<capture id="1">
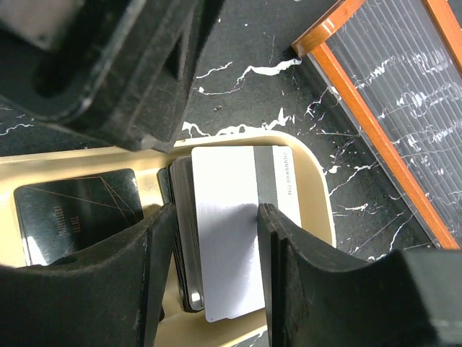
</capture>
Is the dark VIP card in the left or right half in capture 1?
left
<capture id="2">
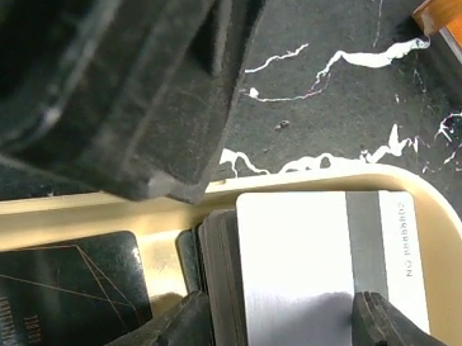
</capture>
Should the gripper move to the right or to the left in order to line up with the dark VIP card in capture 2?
left
